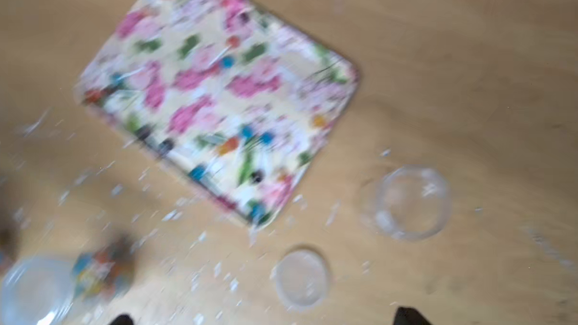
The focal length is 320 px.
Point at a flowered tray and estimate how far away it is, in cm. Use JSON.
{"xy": [206, 80], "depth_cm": 40.4}
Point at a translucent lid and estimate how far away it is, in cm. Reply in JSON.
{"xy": [38, 287], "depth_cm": 25.4}
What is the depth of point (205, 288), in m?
0.354
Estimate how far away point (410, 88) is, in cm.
38.2
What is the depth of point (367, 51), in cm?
39.7
